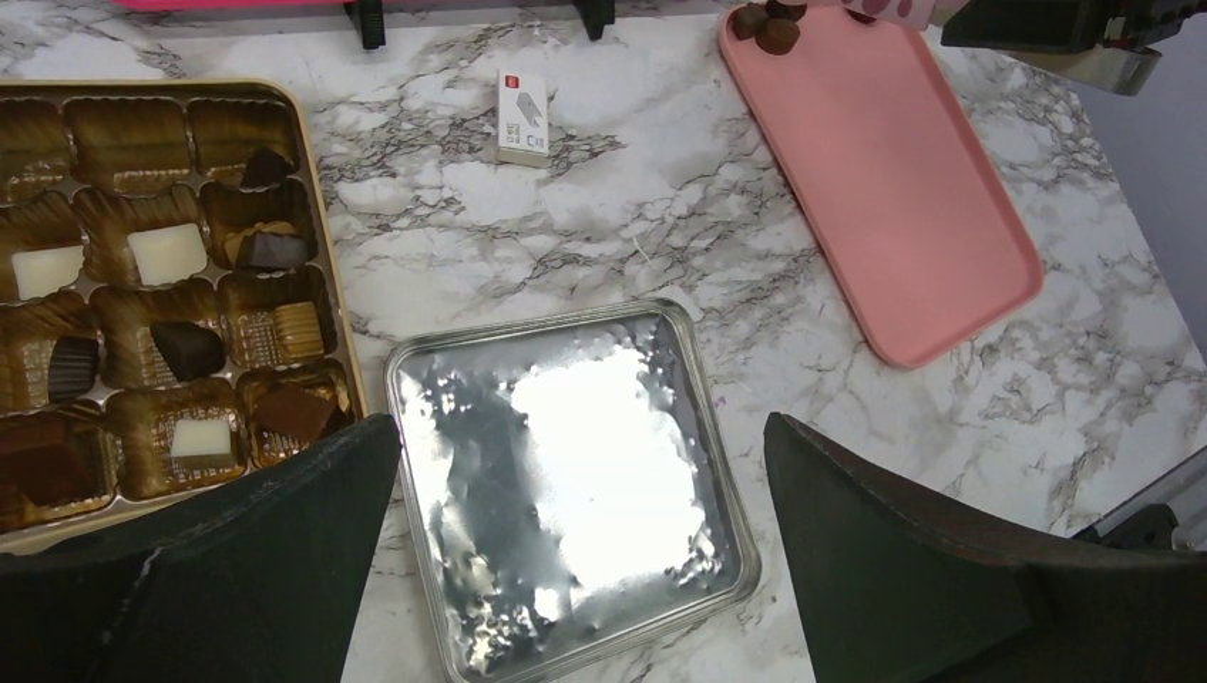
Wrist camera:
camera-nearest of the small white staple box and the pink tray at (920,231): the small white staple box
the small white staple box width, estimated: 1.2 inches
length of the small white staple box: 2.3 inches
